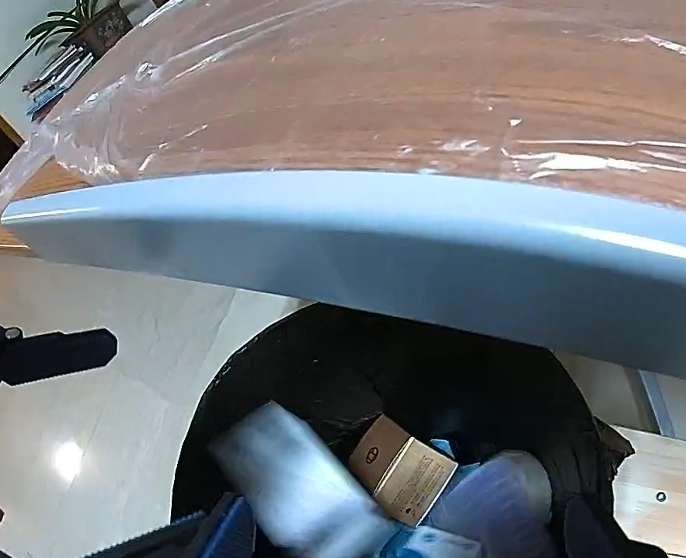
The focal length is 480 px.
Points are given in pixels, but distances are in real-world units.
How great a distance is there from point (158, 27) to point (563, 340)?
0.417m

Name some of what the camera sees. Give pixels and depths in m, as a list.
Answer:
- tray (436, 254): 0.084 m
- brown carton (404, 471): 0.299 m

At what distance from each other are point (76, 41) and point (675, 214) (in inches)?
74.04

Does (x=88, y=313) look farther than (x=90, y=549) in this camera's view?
Yes

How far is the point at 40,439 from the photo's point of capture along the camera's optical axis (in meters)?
1.370

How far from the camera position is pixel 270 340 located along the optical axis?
28.1cm

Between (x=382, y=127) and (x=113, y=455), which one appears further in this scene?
(x=113, y=455)

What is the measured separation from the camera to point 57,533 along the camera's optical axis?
3.663 feet

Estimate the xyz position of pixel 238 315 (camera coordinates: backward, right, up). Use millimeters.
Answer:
(-1267, -282, -90)

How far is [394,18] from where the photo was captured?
0.587ft

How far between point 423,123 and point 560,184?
4.4 cm

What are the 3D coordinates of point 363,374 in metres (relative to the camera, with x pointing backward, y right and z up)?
(-0.312, 0.014, -0.063)

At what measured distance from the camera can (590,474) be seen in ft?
0.584

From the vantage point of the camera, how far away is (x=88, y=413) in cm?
131.4

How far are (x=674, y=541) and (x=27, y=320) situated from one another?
231.9 centimetres

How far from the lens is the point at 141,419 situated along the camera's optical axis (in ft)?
3.947

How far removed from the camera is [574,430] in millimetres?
194

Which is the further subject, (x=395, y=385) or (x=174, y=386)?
(x=174, y=386)
